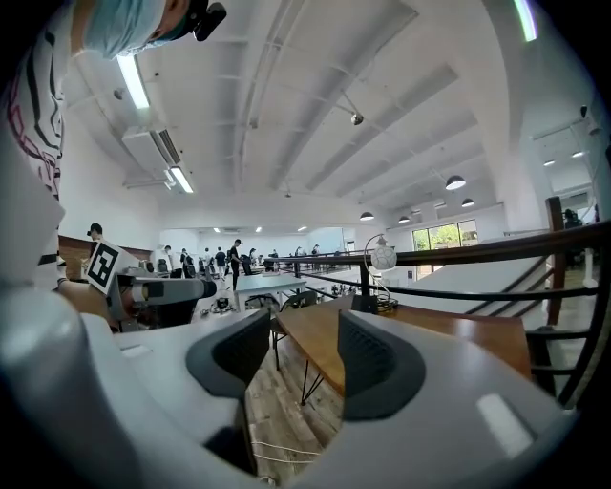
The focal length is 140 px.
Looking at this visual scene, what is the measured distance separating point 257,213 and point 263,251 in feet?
4.859

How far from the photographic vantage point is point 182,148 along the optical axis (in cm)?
232.5

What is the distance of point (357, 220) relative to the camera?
5.707 meters

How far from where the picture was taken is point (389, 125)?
93.00 inches

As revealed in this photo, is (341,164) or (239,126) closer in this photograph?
(239,126)

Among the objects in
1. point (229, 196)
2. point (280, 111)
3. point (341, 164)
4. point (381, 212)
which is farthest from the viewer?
point (381, 212)

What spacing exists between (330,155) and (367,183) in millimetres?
1903

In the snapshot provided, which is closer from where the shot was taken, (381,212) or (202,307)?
(202,307)

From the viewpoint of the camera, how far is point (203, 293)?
163mm

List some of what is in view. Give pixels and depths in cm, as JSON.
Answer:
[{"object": "telephone", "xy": [363, 303], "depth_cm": 64.0}]

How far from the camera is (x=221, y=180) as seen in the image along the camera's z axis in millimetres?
3957

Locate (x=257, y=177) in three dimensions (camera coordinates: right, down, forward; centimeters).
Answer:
(-138.7, -197.4, 416.1)

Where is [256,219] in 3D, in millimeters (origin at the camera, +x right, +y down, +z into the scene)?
(-1524, -727, 4660)

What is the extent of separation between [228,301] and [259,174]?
142.53 inches

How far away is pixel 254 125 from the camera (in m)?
2.193

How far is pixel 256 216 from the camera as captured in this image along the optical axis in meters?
4.665

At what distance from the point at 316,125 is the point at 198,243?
5.444 m

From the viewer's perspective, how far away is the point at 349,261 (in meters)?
1.185
